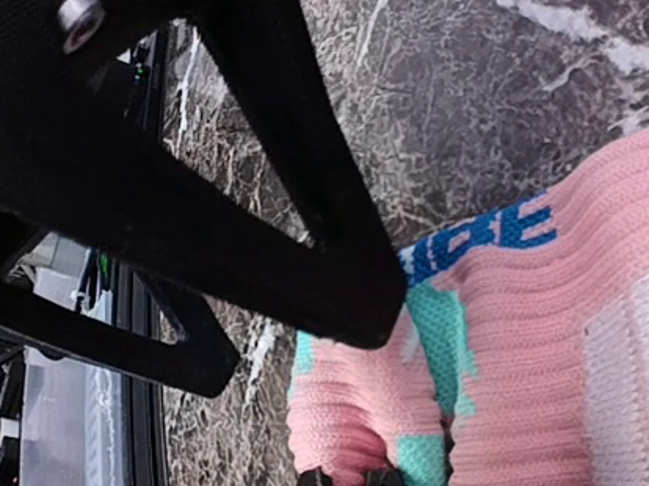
> Find the distance between the spot at 297,220 and the camera. Measure in cm. Format: JSON
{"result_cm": 16.7}
> Find the distance between the spot at 240,52 and the camera. Measure in cm. Format: JSON
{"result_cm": 7.6}
> Find the distance between the spot at 587,438 and the camera. Measure in cm. Format: JSON
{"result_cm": 6.7}
> Find the distance between the spot at 80,319 and the camera. Measure in cm. Format: JSON
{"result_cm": 11.0}
> Find the distance between the spot at 513,97 and the camera. Measure in cm. Format: JSON
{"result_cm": 10.7}
> Find the distance between the spot at 477,188 and the camera. Measure in cm. Format: JSON
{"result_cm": 11.0}
